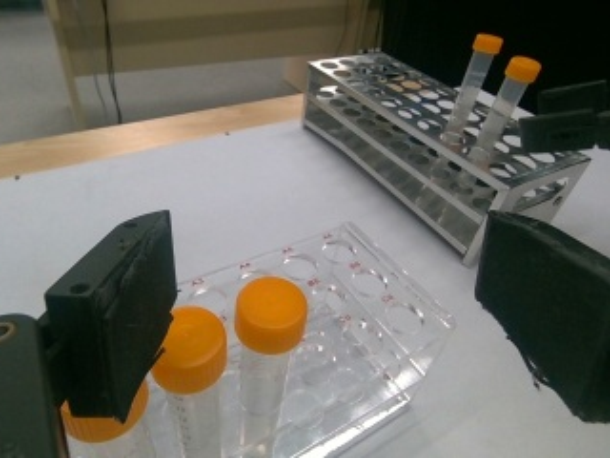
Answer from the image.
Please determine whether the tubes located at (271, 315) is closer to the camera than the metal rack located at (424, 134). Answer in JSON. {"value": true}
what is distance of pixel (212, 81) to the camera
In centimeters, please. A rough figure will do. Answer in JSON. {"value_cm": 230}
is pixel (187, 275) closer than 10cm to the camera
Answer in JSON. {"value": false}
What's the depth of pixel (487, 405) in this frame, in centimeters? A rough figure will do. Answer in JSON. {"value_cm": 23}
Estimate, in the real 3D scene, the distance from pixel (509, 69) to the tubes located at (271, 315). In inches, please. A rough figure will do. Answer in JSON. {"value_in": 11}
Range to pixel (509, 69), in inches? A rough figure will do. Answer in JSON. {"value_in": 12}
